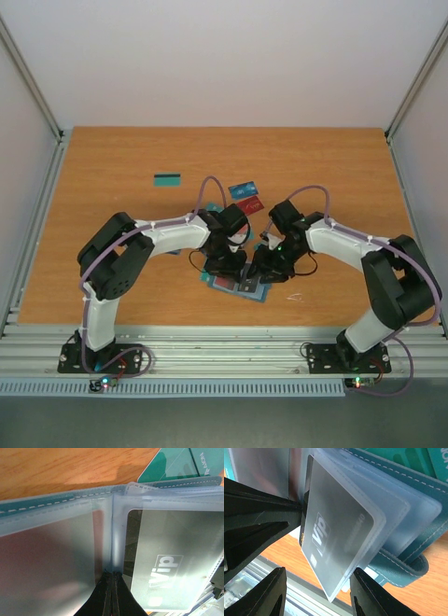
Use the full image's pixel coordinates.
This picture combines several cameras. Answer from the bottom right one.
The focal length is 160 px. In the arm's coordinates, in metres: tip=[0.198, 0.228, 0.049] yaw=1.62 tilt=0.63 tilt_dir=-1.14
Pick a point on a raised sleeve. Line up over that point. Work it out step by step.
Raised sleeve: at (343, 532)
Where the gripper would land: (327, 562)
Gap right in the image ≈ 0.007 m
Gap up in the image ≈ 0.031 m
Image right, in the arm's axes = (cos(yaw), sin(yaw)) = (cos(1.62), sin(1.62)) = (-0.049, 0.999)
Image up, in the arm's axes = (-sin(yaw), cos(yaw)) = (-0.999, -0.049)
Move = gap right * image right + gap up * image up = 0.007 * (-0.049, 0.999) + 0.031 * (-0.999, -0.049) = (-0.031, 0.005) m
Target = tip + move = (0.198, 0.228) + (-0.031, 0.005) = (0.167, 0.233) m
Length of the move = sqrt((-0.031)^2 + 0.005^2) = 0.031 m
Lined up before moving (within 0.02 m)? 0.031 >= 0.02, so no
